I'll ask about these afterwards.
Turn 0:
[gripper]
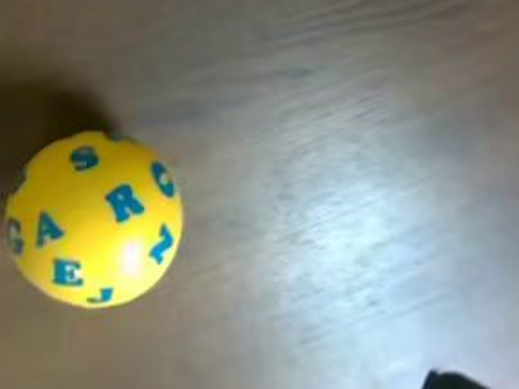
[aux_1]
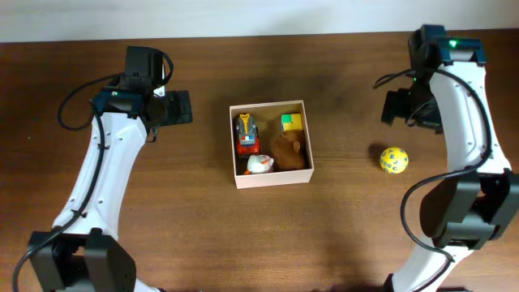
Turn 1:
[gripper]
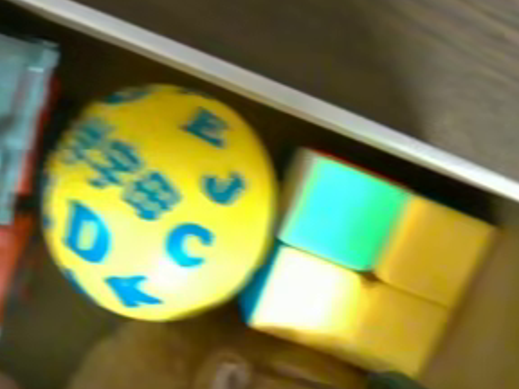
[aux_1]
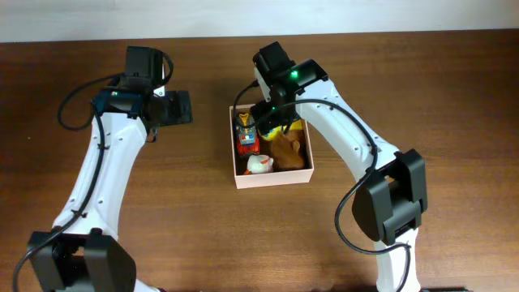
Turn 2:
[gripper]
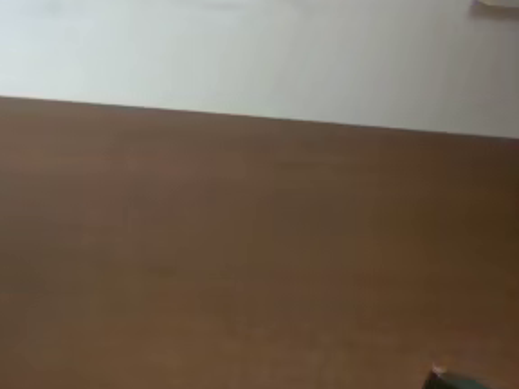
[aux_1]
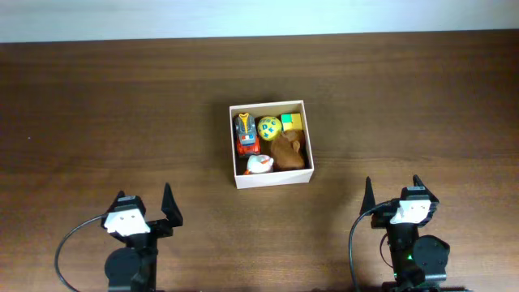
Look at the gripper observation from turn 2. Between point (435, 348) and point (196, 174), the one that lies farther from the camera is point (196, 174).
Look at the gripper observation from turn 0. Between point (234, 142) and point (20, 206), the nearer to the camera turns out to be point (20, 206).
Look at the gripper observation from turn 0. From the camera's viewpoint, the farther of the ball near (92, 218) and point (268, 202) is point (268, 202).
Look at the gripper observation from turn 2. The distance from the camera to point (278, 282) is forty centimetres.
